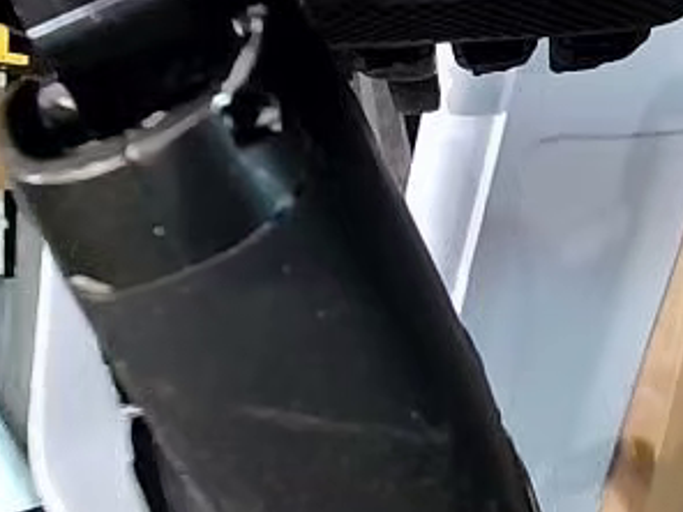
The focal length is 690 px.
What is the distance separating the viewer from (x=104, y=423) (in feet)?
2.091

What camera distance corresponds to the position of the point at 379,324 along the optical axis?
75mm

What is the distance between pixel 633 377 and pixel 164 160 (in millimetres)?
490

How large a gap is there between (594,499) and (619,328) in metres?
0.156

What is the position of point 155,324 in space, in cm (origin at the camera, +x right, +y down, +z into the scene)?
(-1.8, 0.7, 7.0)

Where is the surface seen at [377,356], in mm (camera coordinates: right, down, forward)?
(4, 11, 75)

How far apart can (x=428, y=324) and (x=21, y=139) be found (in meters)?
0.045

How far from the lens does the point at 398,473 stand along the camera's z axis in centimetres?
8.1

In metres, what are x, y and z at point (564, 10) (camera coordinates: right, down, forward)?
(0.023, -0.026, 0.069)

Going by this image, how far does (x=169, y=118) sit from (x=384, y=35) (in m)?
0.027

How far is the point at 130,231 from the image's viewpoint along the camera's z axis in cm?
6.6

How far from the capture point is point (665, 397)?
1.624 feet

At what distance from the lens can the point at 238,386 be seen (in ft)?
0.242

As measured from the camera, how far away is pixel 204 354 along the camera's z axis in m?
0.072

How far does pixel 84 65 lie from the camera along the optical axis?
63 millimetres

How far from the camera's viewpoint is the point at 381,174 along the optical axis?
3.00 inches
